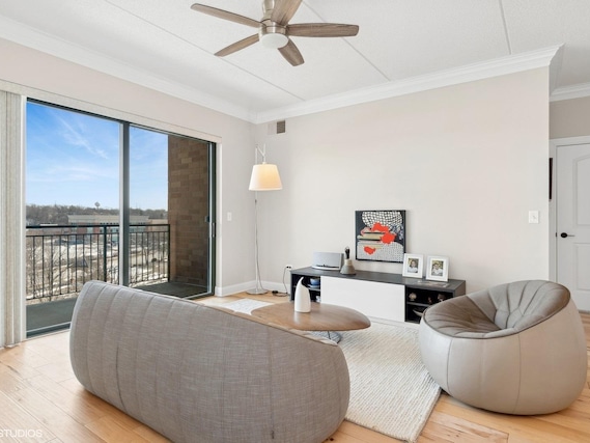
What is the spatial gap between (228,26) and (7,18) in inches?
69.3

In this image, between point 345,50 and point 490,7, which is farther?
point 345,50

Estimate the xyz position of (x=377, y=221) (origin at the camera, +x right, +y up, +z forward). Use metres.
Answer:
(1.02, 0.00, 4.22)

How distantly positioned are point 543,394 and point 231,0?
320 centimetres

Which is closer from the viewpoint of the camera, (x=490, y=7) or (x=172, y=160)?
(x=490, y=7)

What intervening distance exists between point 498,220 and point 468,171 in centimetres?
60

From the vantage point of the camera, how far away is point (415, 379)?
2347mm

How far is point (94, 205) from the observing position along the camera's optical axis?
3916 mm

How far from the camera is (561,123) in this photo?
418cm

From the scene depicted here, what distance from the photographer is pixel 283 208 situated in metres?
5.06

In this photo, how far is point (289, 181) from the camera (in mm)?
5007

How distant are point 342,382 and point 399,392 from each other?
76cm

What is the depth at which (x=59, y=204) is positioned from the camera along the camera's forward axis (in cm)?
367

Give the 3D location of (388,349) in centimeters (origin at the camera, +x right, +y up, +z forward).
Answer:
(79, -108, 291)

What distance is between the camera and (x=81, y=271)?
415cm

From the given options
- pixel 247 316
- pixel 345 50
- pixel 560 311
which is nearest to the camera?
pixel 247 316

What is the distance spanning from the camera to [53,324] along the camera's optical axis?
136 inches

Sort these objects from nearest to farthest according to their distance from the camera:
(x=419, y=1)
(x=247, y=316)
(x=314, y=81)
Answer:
(x=247, y=316), (x=419, y=1), (x=314, y=81)

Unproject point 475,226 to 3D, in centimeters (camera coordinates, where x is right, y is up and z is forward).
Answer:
(192, -5, 368)

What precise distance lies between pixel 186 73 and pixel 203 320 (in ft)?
10.4

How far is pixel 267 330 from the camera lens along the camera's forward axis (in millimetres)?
1432

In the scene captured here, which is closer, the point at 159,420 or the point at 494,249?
the point at 159,420

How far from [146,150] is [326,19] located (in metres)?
2.55
